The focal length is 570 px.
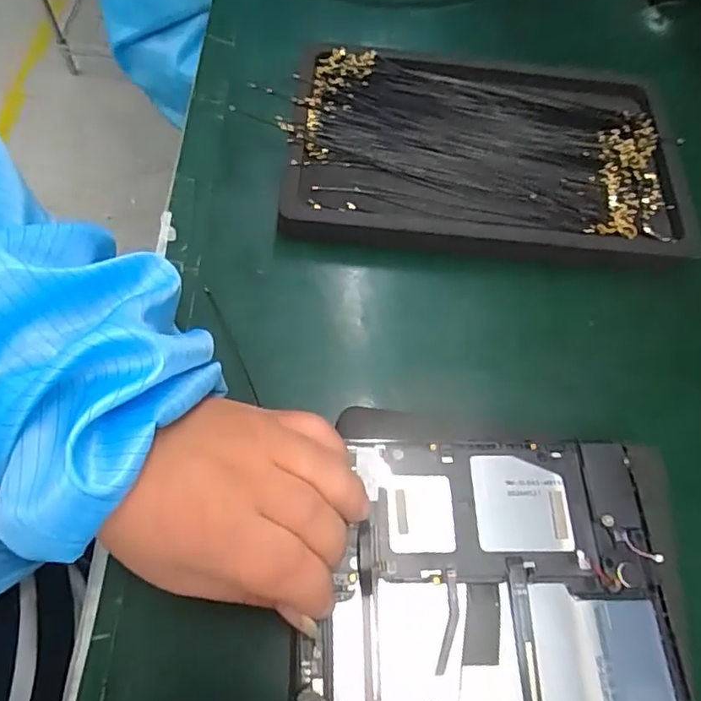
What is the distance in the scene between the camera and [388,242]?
1.065 feet

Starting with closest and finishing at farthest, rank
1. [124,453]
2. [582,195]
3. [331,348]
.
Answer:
[124,453], [331,348], [582,195]

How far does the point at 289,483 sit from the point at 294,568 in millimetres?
29

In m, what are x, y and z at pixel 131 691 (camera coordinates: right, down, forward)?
(-0.091, 0.142, 0.240)

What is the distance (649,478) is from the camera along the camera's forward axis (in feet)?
0.860

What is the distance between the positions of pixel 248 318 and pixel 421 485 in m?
0.131

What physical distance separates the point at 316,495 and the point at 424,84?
29.3cm

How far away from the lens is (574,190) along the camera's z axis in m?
0.350

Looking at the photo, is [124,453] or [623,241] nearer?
[124,453]

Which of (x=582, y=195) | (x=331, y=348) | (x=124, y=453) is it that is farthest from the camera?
(x=582, y=195)

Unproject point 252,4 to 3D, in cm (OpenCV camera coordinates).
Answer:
(-7.4, -25.9, 41.5)

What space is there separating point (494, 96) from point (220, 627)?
0.356 m

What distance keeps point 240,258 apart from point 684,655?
278mm

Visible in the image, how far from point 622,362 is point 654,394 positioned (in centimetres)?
2.3

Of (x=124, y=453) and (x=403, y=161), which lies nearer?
(x=124, y=453)

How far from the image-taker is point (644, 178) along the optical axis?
0.362 meters

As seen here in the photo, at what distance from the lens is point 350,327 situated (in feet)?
1.036

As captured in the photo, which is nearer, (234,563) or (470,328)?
(234,563)

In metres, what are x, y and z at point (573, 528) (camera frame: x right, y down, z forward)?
(0.097, 0.077, 0.252)

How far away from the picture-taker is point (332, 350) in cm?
31.0

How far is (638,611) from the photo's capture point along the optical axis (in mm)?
238

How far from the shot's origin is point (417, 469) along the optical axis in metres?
0.258

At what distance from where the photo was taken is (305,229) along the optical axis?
12.64 inches
